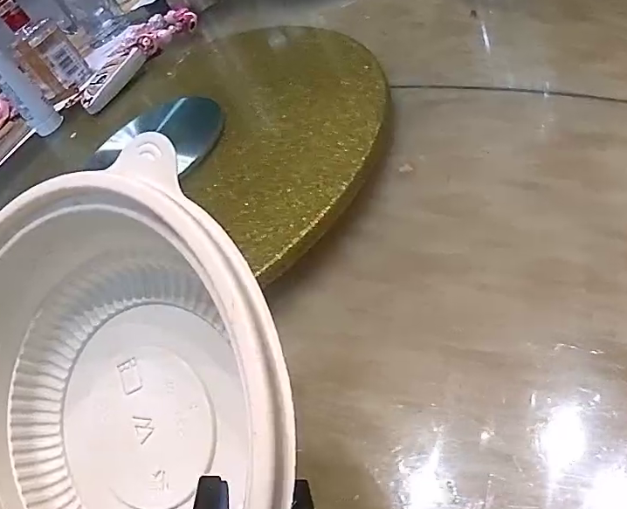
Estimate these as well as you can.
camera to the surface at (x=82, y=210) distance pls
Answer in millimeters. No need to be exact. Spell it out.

One hundred forty-five millimetres.

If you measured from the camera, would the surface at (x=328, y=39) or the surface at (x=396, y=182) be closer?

The surface at (x=396, y=182).

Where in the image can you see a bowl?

(x=103, y=401)

